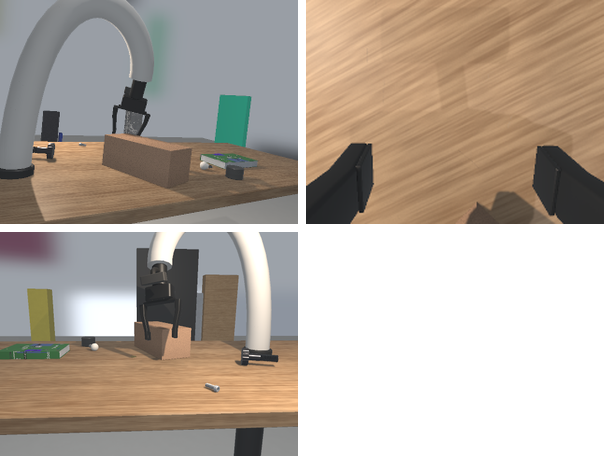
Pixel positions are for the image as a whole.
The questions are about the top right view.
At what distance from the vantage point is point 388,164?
21.8cm

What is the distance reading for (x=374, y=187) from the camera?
0.718ft

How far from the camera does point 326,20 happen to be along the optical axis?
0.22 metres

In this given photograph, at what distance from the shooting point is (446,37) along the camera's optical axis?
21.6 centimetres

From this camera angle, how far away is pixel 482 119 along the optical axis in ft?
0.70

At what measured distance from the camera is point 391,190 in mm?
218

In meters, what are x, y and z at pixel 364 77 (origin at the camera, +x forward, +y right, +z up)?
(0.220, -0.061, 0.023)

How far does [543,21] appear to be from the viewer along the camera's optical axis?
0.693 feet

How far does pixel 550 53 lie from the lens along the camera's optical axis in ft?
0.69

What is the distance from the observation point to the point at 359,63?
8.68 inches
